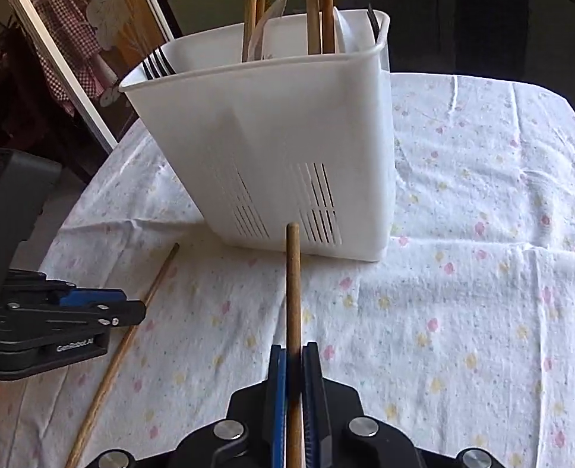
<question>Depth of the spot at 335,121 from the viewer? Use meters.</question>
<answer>0.163</answer>
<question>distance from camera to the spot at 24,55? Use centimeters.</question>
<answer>116.5</answer>
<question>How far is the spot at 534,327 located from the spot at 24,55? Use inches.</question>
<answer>72.9</answer>
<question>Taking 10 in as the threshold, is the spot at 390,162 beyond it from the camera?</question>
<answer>No.</answer>
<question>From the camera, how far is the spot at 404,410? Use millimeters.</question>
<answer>188</answer>
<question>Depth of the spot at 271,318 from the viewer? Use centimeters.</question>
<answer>24.7</answer>
